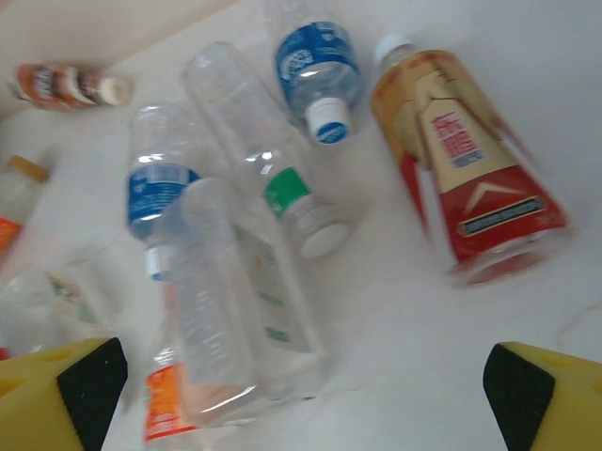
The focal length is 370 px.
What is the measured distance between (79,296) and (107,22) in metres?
0.346

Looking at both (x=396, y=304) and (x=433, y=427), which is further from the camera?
(x=396, y=304)

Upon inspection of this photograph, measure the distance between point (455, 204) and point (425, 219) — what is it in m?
0.019

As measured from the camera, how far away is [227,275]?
0.210m

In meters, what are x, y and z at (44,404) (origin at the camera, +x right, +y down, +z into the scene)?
(-0.046, 0.033, 0.067)

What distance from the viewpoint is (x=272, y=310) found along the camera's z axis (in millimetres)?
221

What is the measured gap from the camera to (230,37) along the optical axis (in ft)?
1.384

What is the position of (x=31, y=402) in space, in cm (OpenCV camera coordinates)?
(-4.6, 3.1, 6.4)

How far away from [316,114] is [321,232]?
93 millimetres

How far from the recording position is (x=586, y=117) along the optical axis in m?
0.237

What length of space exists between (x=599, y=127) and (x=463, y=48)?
0.116 m

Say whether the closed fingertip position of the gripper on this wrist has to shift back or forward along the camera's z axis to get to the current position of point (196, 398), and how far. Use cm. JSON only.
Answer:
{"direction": "forward", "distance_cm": 9.4}

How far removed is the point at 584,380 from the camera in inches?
2.77

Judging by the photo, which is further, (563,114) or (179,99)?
(179,99)

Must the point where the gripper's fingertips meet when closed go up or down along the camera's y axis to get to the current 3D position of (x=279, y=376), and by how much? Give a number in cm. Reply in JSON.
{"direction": "down", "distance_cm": 4.2}

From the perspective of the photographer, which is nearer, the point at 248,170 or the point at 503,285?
the point at 503,285

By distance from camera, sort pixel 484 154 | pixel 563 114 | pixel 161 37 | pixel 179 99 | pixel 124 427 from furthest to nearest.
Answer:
pixel 161 37, pixel 179 99, pixel 124 427, pixel 563 114, pixel 484 154

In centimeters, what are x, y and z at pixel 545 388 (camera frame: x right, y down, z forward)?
(4.9, 3.3, 7.4)

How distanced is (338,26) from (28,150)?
1.570ft

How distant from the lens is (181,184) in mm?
299

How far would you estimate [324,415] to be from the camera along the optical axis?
23.7 centimetres

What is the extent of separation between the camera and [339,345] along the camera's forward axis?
0.819 feet

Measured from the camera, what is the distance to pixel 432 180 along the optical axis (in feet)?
0.647

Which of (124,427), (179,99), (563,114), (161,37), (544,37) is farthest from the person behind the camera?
(161,37)

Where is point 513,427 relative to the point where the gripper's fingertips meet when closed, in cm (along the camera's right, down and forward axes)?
(4.8, 1.3, -1.0)

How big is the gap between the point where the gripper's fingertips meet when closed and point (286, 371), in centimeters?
10.7

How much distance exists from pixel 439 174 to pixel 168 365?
0.204 metres
